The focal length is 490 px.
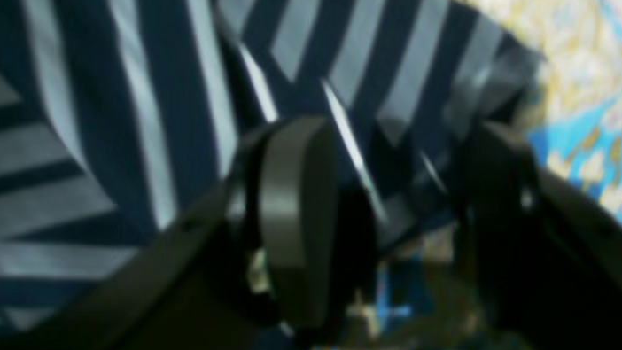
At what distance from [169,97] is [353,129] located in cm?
7.6

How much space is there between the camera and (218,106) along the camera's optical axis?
0.670 feet

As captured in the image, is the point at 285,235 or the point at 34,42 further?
the point at 34,42

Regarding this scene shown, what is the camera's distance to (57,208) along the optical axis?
214 mm

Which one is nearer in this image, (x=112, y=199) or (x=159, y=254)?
(x=159, y=254)

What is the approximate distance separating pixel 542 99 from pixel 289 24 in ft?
0.376

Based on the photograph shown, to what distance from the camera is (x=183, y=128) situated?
205 mm

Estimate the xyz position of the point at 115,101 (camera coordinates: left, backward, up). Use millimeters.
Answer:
(75, -208, 29)

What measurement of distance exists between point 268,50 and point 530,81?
0.113 m

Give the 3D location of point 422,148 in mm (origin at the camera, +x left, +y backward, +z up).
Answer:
(-43, -181, 10)

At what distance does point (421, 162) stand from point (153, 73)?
4.39 inches

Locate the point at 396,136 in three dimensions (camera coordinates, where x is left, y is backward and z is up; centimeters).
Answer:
(-3.3, -18.2, 1.5)

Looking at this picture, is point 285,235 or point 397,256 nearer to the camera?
point 285,235

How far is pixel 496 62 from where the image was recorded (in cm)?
19.1

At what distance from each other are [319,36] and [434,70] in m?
0.050

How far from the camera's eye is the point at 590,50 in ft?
0.664

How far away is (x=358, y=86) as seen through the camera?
0.633ft

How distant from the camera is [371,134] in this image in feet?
0.604

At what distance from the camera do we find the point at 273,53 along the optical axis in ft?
0.677

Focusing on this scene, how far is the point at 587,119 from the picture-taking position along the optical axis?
0.203 m

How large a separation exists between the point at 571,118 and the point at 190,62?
0.165 meters
